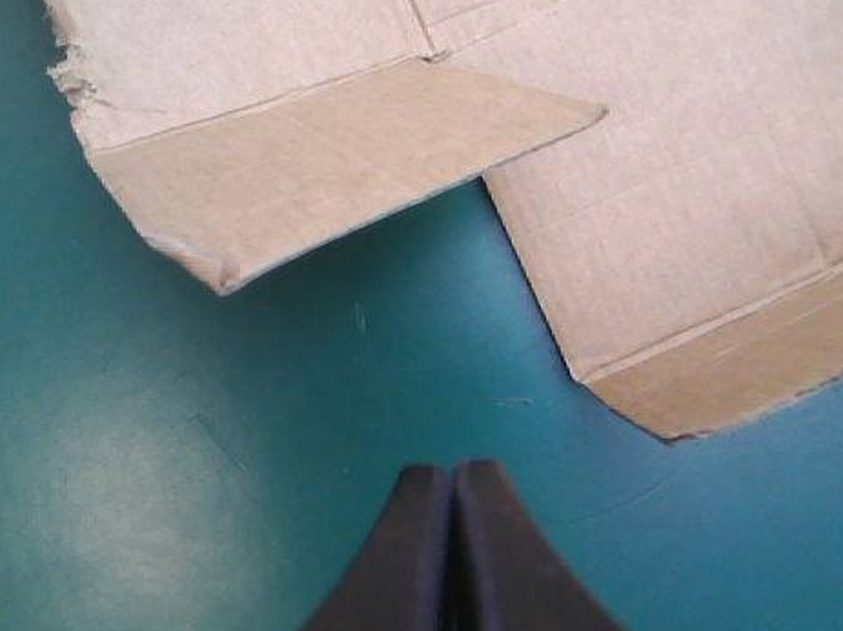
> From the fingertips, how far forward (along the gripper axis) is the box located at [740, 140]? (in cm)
Roughly 14.6 centimetres ahead of the tips.
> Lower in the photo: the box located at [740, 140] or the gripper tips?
The gripper tips are lower in the photo.
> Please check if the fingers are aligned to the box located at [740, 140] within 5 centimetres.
No.
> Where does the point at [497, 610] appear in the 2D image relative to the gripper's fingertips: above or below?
The point at [497, 610] appears below the gripper's fingertips in the 2D image.
